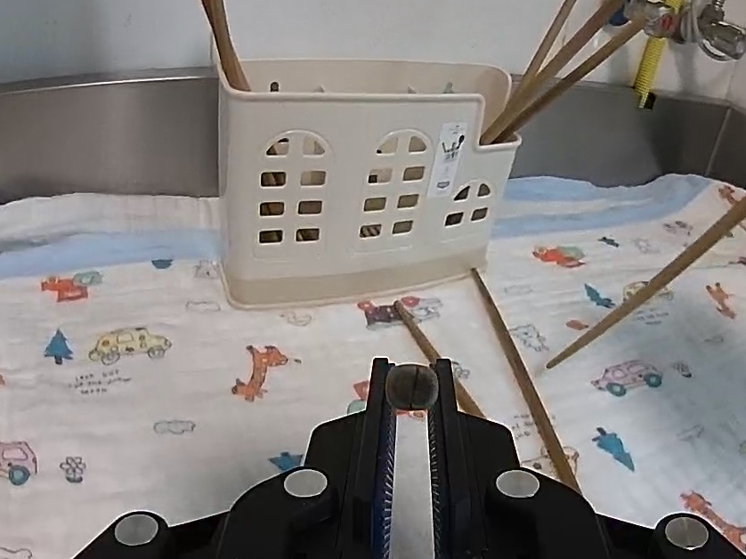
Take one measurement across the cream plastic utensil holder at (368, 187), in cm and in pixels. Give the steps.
Physical size ≈ 15.6 cm
Edges: (366, 60), (373, 296)
Apparent size = √((373 - 366)² + (296 - 60)²) = 236 px
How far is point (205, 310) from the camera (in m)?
0.33
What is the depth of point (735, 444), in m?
0.29
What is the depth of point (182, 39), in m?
0.37
